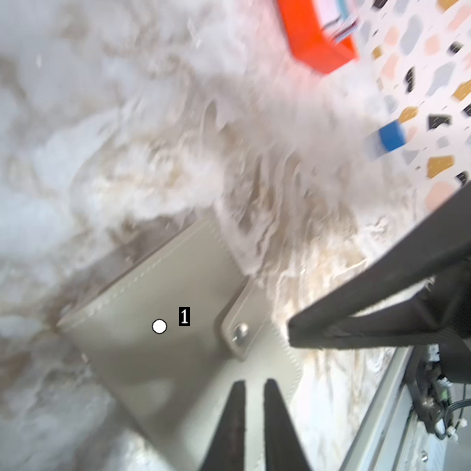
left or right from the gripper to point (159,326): Left.
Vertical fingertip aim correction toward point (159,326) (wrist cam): Up.
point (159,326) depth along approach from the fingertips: 2 centimeters.
